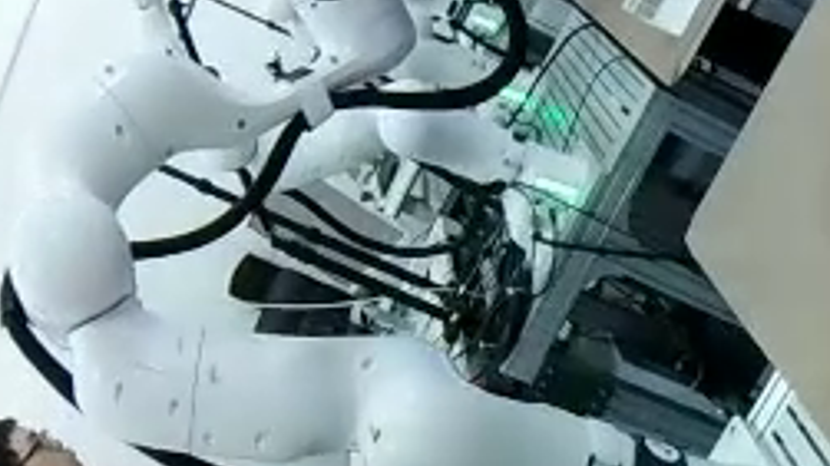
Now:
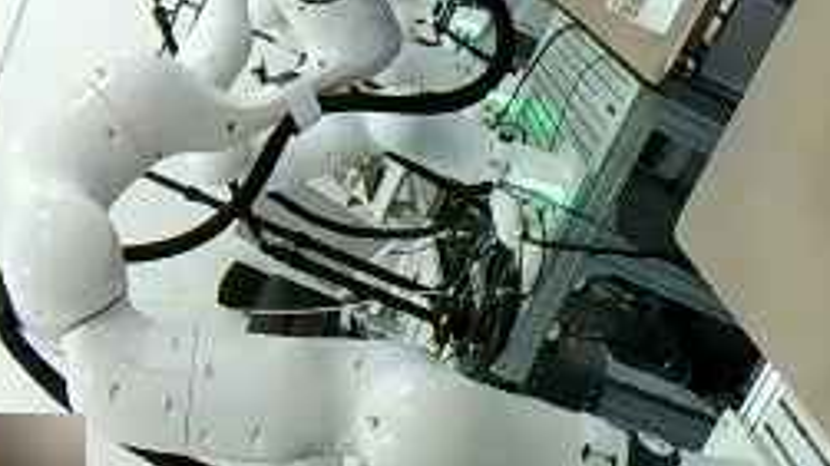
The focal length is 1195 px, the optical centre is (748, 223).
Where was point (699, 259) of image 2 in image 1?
[708, 263]
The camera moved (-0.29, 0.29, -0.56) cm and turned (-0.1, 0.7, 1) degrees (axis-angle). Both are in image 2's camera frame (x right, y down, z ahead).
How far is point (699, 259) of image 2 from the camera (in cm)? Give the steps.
Same point in image 1: (708, 263)
Lens distortion: small
Corrected for the turn = (708, 263) rotated by (0.1, -0.7, -1) degrees = (694, 262)
Parallax in x = 694 - 699 = -5 px, too small to triangulate
Depth by eye: about 114.6 cm
